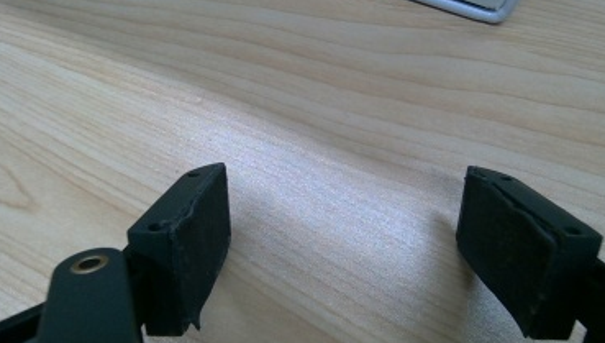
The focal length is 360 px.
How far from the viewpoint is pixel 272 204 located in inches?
4.39

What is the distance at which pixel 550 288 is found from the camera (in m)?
0.061

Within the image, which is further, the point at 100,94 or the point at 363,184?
the point at 100,94

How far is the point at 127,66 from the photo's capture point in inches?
5.55

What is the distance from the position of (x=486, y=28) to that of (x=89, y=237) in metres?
0.167

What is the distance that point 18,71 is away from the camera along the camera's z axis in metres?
0.141

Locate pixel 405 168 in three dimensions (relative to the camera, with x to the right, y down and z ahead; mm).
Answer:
(34, -1, 117)

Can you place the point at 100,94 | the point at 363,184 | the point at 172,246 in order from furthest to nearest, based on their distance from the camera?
1. the point at 100,94
2. the point at 363,184
3. the point at 172,246

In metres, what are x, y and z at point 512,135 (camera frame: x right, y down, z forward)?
(0.074, -0.013, 0.122)

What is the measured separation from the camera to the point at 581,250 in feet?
0.193

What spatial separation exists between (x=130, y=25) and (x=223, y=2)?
4.0cm

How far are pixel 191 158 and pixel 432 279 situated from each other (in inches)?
3.33

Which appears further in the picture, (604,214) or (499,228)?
(604,214)

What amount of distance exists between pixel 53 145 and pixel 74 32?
5.6 cm

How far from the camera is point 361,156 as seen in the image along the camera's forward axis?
0.391 ft

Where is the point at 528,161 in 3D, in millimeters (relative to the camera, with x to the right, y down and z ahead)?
(76, -3, 117)

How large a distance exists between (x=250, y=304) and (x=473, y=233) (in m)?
0.061

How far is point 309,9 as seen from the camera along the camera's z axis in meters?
0.155

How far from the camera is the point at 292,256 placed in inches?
4.06

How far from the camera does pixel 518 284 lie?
0.068 meters

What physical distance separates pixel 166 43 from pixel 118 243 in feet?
0.275

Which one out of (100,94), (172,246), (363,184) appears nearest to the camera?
(172,246)
